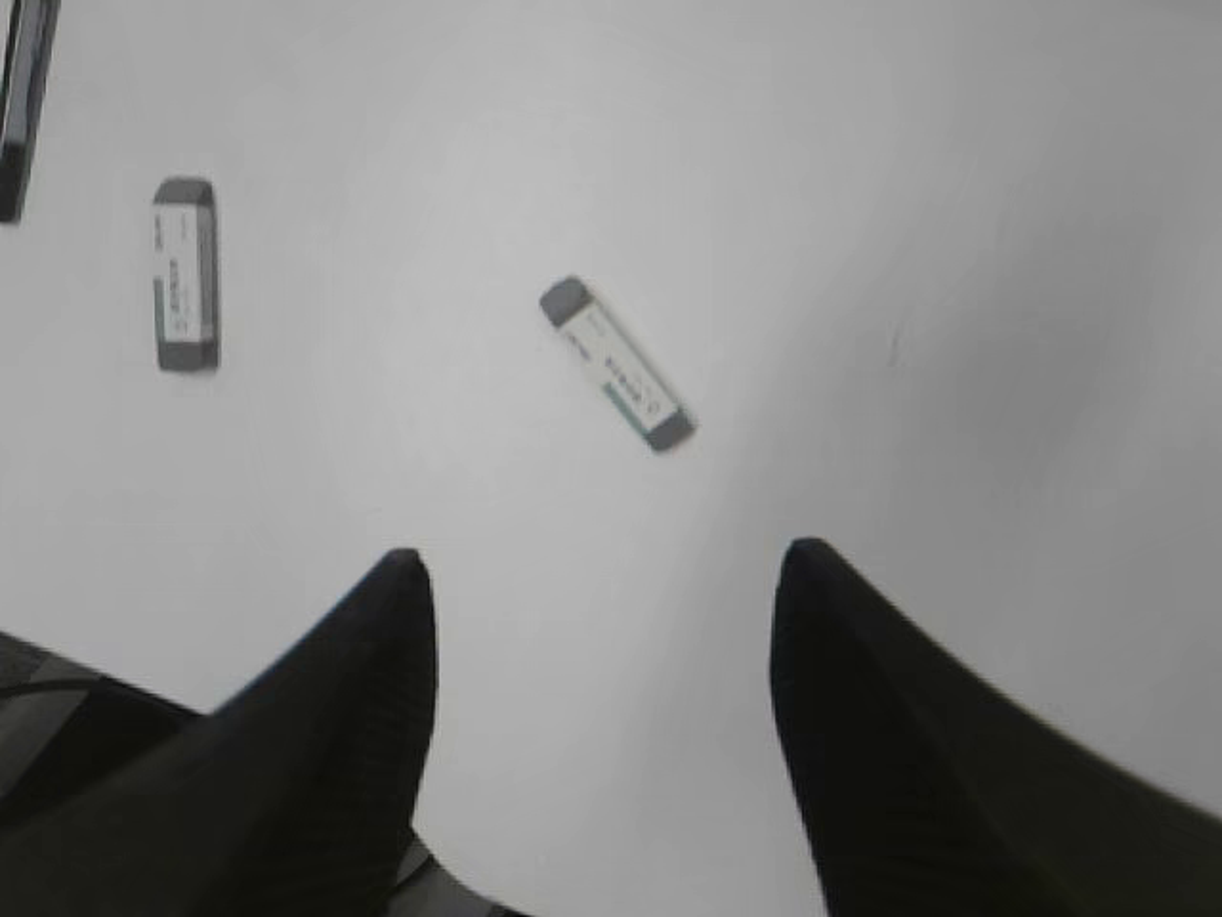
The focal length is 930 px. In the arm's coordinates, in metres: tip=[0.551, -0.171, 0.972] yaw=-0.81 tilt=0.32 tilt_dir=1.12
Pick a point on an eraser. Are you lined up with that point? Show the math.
Eraser: at (613, 362)
Spot straight below the gripper: (660, 432)
Offset right in the picture ≈ -0.015 m
Offset up in the picture ≈ 0.022 m
Picture right, in the arm's axes = (cos(yaw), sin(yaw)) = (cos(-0.81), sin(-0.81)) = (0.689, -0.724)
Picture up, in the arm's axes = (-sin(yaw), cos(yaw)) = (0.724, 0.689)
Move = offset right · picture right + offset up · picture up = -0.015 · (0.689, -0.724) + 0.022 · (0.724, 0.689) = (0.006, 0.026) m
Target = tip + move = (0.551, -0.171) + (0.006, 0.026) = (0.557, -0.145) m
Length of the move = √(0.006² + 0.026²) = 0.027 m
Lined up (within 0.02 m)? 0.027 ≥ 0.02, so no
